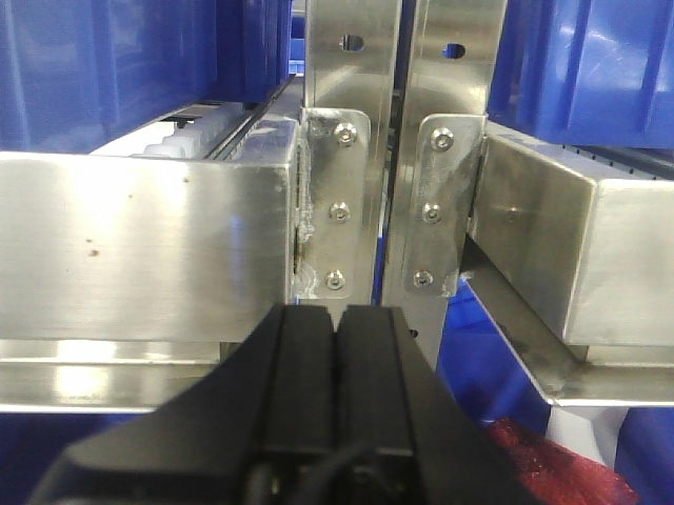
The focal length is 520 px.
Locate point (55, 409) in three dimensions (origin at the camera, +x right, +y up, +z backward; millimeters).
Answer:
(-103, -69, -200)

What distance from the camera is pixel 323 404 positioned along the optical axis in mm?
81

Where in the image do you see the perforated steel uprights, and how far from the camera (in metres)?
[353,126], 0.286 metres

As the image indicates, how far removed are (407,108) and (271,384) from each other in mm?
226

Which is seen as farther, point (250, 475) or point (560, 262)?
point (560, 262)

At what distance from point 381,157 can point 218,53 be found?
34.2 centimetres

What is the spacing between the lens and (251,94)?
671 millimetres

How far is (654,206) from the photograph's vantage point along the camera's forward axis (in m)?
0.191

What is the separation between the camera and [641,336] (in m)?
0.214

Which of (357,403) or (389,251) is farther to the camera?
(389,251)

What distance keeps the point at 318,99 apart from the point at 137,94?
14.4cm

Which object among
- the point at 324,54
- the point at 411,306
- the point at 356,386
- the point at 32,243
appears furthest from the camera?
the point at 411,306

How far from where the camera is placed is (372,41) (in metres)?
0.272

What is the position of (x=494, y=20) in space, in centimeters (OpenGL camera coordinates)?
(9.5, 11.7, -29.3)

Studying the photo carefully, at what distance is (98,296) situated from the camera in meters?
0.182

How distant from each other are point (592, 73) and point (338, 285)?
288 mm

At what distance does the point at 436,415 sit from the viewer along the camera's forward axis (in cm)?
7.8

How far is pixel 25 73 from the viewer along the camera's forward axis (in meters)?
0.218
